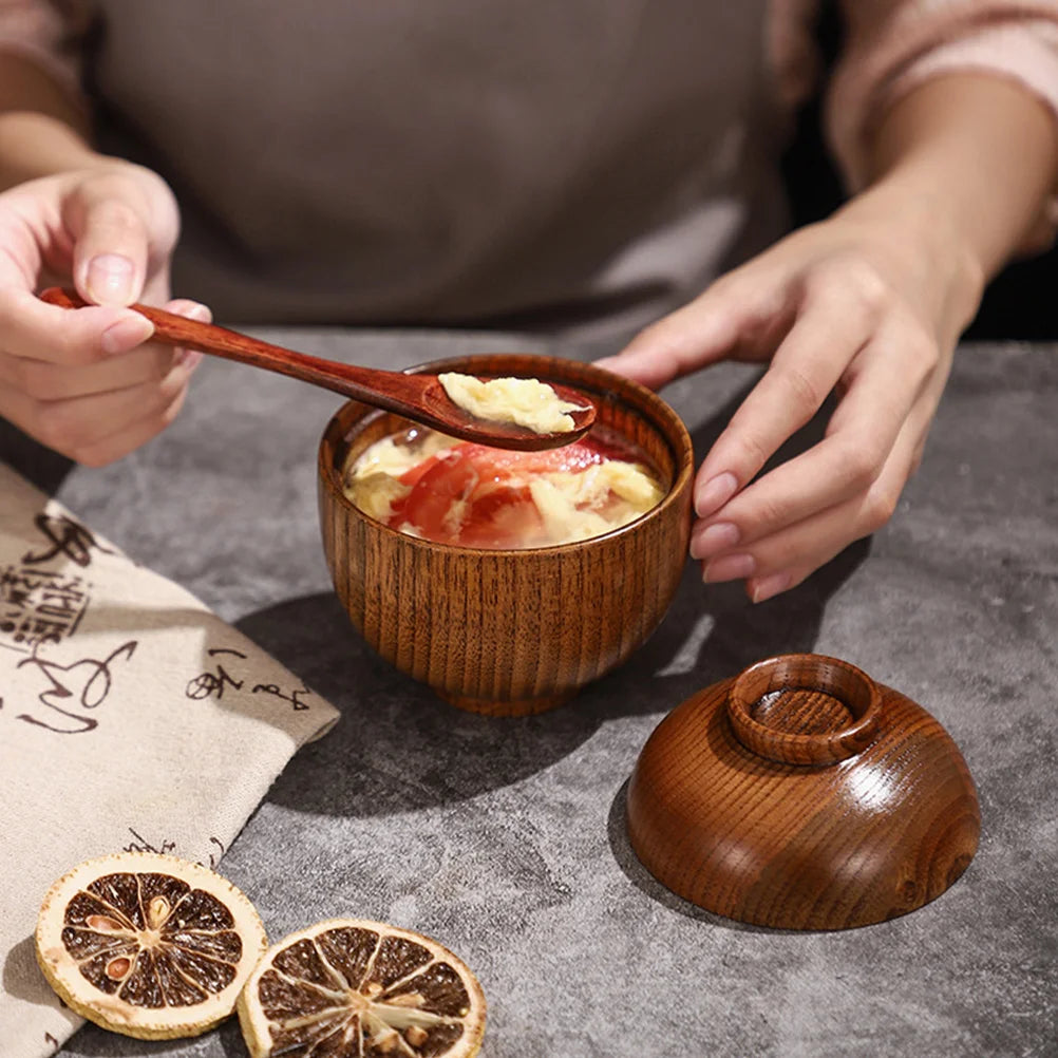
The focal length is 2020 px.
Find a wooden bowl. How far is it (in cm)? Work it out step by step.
Pixel: (512, 592)
Edges: (347, 608), (690, 516)
Span in pixels = √((690 - 347)² + (608 - 516)²) = 355 px
True span ≈ 10.8 cm
Depth = focal length · true span / span in pixels = 2020 · 10.8 / 355 = 61.5 cm
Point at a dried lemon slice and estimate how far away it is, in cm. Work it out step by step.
Pixel: (148, 944)
Edges: (38, 927), (256, 961)
Span in pixels = √((256 - 38)² + (961 - 927)²) = 221 px
True span ≈ 6.1 cm
Depth = focal length · true span / span in pixels = 2020 · 6.1 / 221 = 55.8 cm
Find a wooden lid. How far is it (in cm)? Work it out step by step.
Pixel: (804, 800)
Edges: (628, 787), (978, 810)
Span in pixels = √((978 - 628)² + (810 - 787)²) = 351 px
True span ≈ 10.0 cm
Depth = focal length · true span / span in pixels = 2020 · 10.0 / 351 = 57.5 cm
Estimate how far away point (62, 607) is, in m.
0.689
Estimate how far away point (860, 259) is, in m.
0.702
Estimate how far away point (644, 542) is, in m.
0.601
